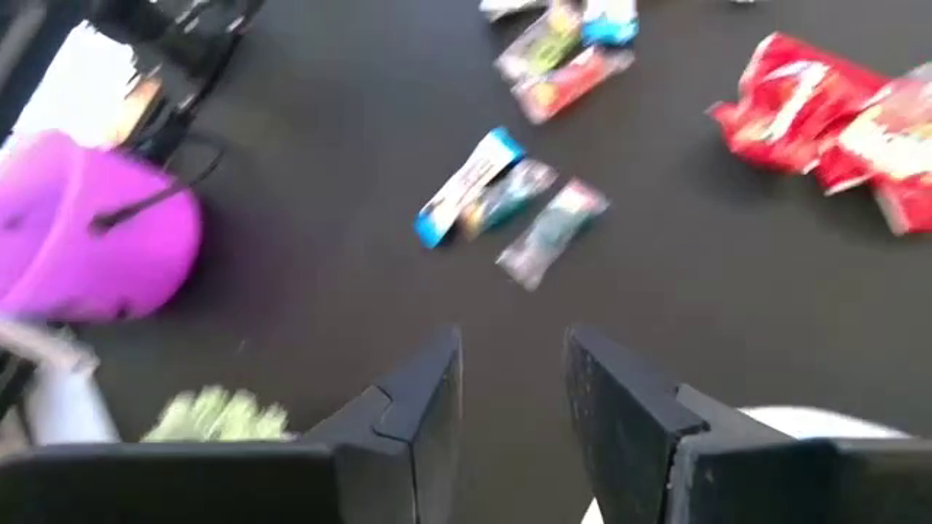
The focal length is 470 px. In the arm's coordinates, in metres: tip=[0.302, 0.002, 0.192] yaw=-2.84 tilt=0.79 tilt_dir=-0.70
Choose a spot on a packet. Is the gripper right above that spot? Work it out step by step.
Packet: pixel (577, 204)
Going straight down, the gripper lands at: (655, 377)
Error right in the image ≈ -0.037 m
Error up in the image ≈ 0.113 m
Image right, in the arm's axes = (cos(yaw), sin(yaw)) = (cos(-2.84), sin(-2.84)) = (-0.955, -0.297)
Image up, in the arm's axes = (-sin(yaw), cos(yaw)) = (0.297, -0.955)
Move = error right * image right + error up * image up = -0.037 * (-0.955, -0.297) + 0.113 * (0.297, -0.955) = (0.069, -0.097) m
New position = tip + move = (0.302, 0.002) + (0.069, -0.097) = (0.371, -0.095) m
Length of the move = sqrt(0.069^2 + (-0.097)^2) = 0.119 m
Lined up (within 0.02 m)? 0.119 >= 0.02, so no
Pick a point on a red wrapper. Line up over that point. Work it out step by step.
Red wrapper: pixel (807, 89)
Going straight down, the gripper lands at: (655, 377)
Error right in the image ≈ 0.098 m
Error up in the image ≈ 0.153 m
Image right, in the arm's axes = (cos(yaw), sin(yaw)) = (cos(-2.84), sin(-2.84)) = (-0.955, -0.297)
Image up, in the arm's axes = (-sin(yaw), cos(yaw)) = (0.297, -0.955)
Move = error right * image right + error up * image up = 0.098 * (-0.955, -0.297) + 0.153 * (0.297, -0.955) = (-0.048, -0.175) m
New position = tip + move = (0.302, 0.002) + (-0.048, -0.175) = (0.254, -0.173) m
Length of the move = sqrt((-0.048)^2 + (-0.175)^2) = 0.181 m
Lined up to begin with (within 0.02 m)? 0.181 >= 0.02, so no
